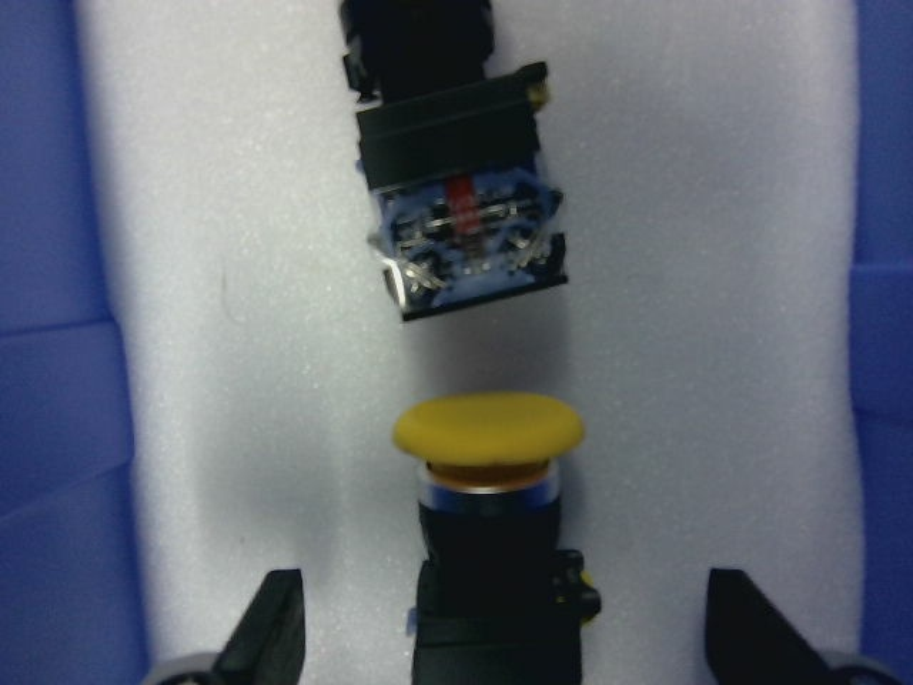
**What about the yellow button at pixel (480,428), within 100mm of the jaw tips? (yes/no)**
yes

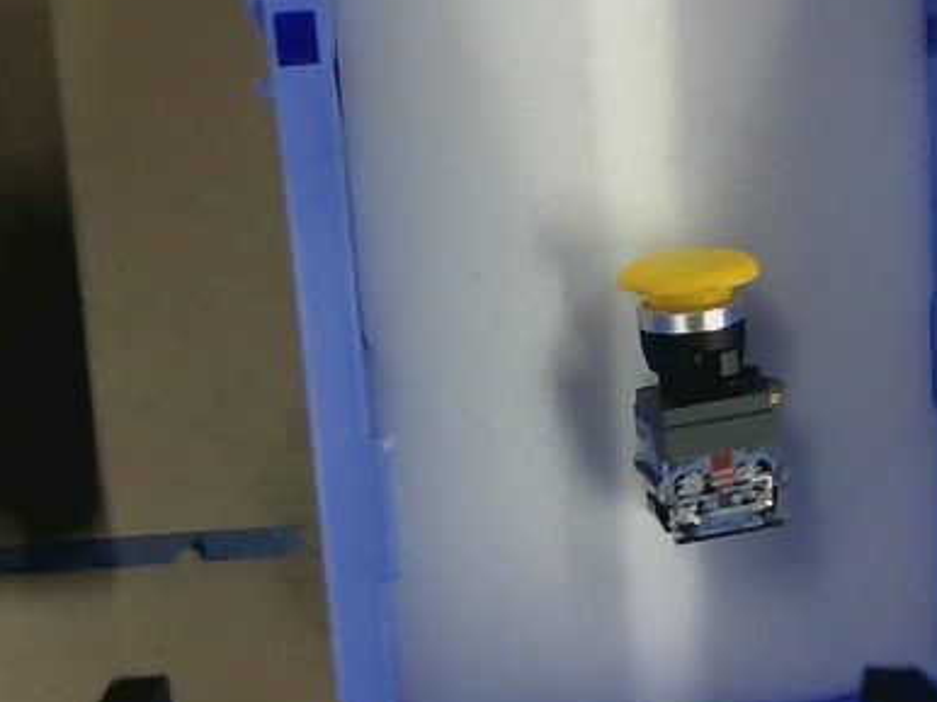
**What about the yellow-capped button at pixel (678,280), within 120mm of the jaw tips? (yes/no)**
no

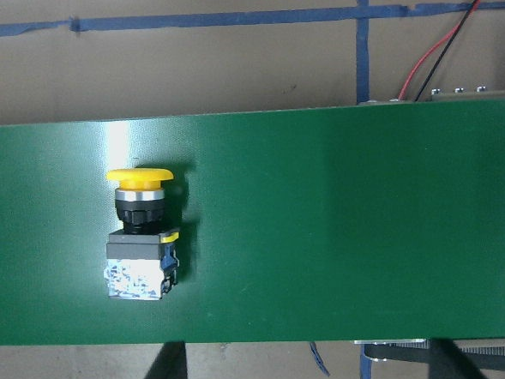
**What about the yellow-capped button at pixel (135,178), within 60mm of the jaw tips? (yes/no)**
no

